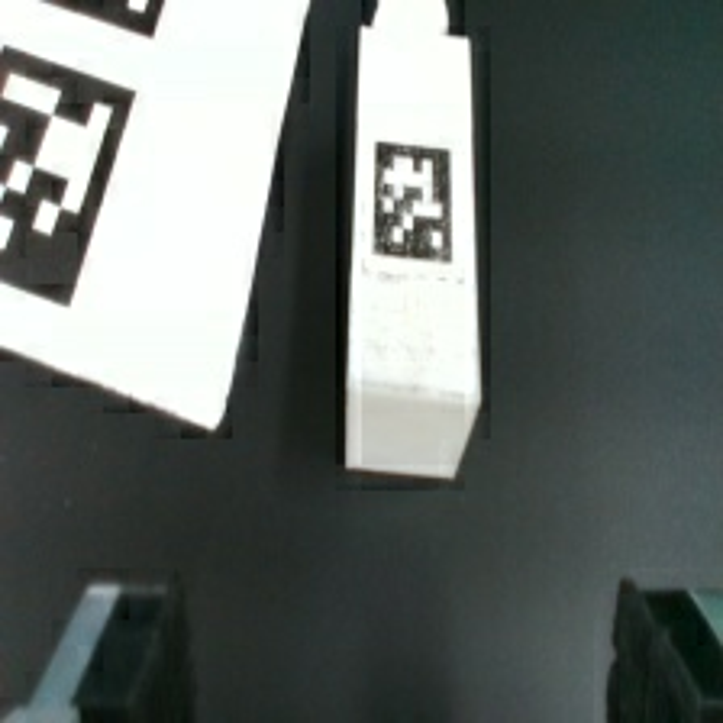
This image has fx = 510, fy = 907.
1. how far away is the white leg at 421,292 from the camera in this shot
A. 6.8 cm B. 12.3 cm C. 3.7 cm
B
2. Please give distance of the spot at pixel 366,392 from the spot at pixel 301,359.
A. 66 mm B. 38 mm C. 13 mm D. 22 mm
B
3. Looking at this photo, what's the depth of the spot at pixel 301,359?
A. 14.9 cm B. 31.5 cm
A
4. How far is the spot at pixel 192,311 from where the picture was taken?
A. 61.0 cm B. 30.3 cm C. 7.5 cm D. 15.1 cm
D
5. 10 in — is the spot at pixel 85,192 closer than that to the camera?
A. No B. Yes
B
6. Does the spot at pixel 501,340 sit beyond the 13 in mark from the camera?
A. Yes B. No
B
